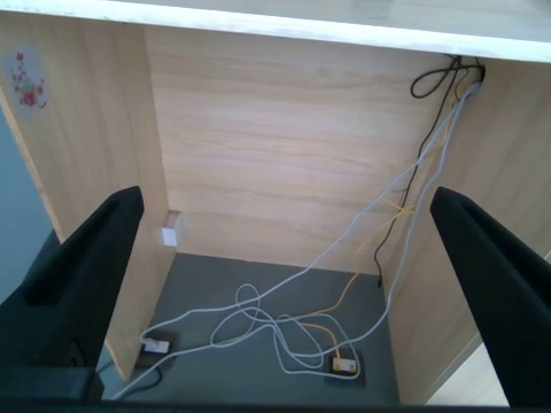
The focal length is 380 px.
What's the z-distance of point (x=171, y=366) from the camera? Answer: 111.8 centimeters.
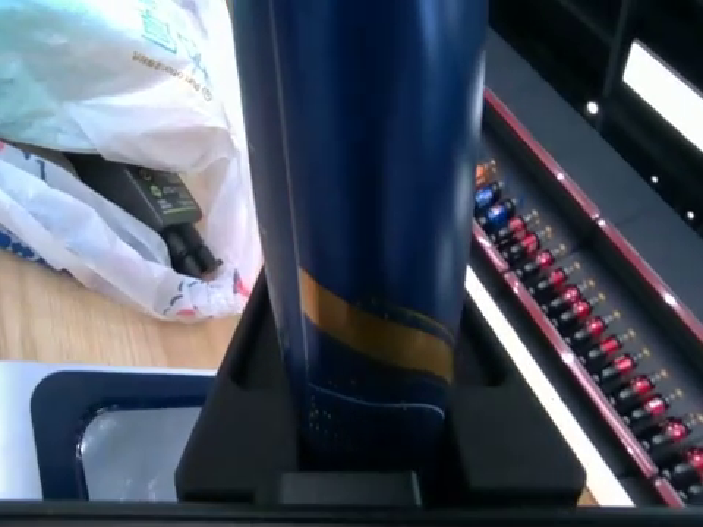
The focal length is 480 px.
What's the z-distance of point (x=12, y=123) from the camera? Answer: 21.3 centimeters.
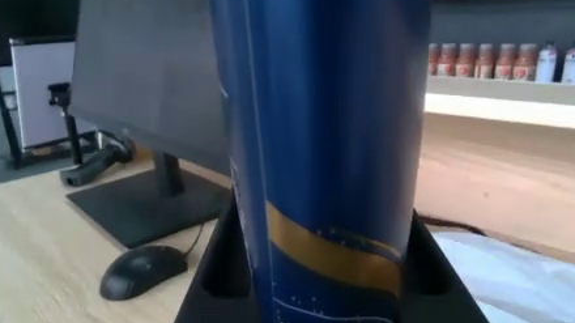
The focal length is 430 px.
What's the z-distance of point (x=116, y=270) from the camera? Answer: 42.0 centimeters.
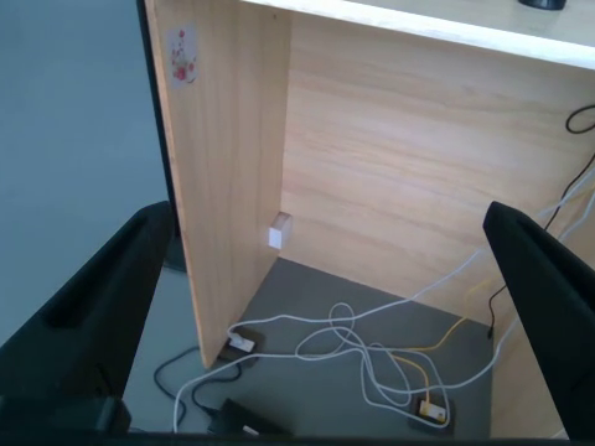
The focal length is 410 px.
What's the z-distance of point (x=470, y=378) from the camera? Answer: 118.0 centimeters.
